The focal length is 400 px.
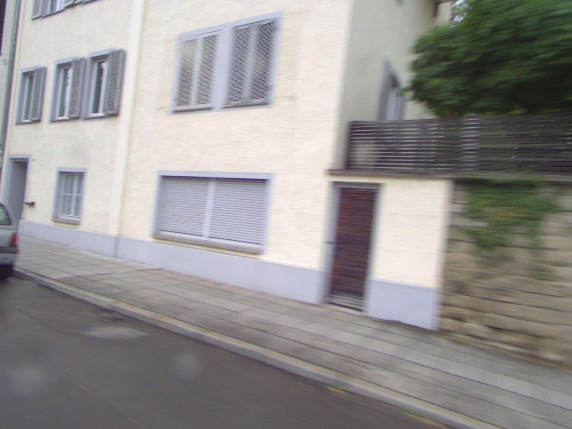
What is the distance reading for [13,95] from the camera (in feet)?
45.3

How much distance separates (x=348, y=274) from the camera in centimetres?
754

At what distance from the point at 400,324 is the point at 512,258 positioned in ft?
6.46

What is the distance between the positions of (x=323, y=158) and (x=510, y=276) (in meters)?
3.69

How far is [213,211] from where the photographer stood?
918 centimetres

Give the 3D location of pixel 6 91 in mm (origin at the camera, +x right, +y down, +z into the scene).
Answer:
(-9965, -4205, 13793)

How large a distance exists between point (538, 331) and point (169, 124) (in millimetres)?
8645

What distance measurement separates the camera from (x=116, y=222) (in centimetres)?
1060

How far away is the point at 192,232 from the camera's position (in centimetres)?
941

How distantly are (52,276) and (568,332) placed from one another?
887 cm

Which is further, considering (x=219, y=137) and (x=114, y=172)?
(x=114, y=172)

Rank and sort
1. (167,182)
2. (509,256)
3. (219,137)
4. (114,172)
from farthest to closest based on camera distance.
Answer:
1. (114,172)
2. (167,182)
3. (219,137)
4. (509,256)

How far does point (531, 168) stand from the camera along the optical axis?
21.7 ft

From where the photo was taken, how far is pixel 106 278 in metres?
8.02

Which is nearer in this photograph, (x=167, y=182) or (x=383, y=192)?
(x=383, y=192)

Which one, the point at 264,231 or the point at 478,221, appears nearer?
the point at 478,221

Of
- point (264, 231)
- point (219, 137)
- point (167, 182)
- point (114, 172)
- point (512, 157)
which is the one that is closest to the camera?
point (512, 157)

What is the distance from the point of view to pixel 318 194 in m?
7.76

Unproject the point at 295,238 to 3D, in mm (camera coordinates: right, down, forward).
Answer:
(182, 459, 7927)

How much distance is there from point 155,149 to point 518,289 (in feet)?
27.6

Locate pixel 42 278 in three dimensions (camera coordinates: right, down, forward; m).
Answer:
(-4.71, 1.18, 7.38)

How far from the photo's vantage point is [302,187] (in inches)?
313

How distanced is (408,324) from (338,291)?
1.46 m
